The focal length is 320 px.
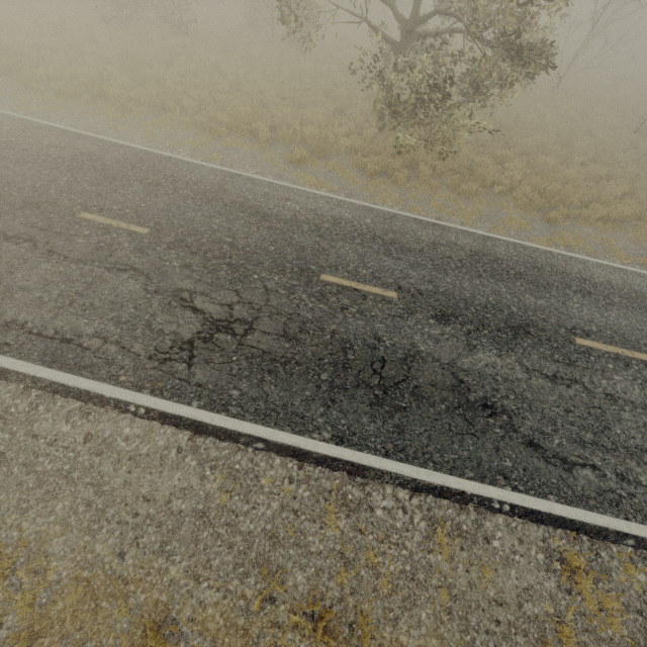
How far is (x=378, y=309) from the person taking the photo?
22.8 feet

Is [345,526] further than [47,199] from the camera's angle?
No

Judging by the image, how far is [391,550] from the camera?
14.9 ft

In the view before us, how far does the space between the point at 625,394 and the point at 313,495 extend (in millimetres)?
6502

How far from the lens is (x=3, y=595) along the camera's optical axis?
3752 mm

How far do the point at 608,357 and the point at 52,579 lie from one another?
33.5 ft

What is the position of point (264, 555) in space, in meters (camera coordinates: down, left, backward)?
(3.10, 0.79, -4.32)

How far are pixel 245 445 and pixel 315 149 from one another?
1002cm

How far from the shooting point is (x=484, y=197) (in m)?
11.3

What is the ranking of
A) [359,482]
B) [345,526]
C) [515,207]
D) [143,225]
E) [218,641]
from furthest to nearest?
[515,207] > [143,225] > [359,482] > [345,526] > [218,641]

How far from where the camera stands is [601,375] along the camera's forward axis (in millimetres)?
6688

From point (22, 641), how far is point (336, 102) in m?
17.5

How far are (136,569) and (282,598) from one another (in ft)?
6.10

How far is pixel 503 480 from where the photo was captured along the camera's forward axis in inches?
205

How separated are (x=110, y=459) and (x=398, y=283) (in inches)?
249

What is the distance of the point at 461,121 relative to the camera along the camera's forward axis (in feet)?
29.2

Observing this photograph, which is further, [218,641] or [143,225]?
[143,225]

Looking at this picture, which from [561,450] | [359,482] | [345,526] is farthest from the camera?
[561,450]

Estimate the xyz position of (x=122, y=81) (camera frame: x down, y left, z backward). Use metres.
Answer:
(-9.56, 7.92, -12.77)

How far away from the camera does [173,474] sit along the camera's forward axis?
4.75m

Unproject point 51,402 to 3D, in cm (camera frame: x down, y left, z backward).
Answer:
(124, 427, -507)

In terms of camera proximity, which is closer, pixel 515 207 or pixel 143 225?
pixel 143 225

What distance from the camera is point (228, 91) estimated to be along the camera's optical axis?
13875 mm
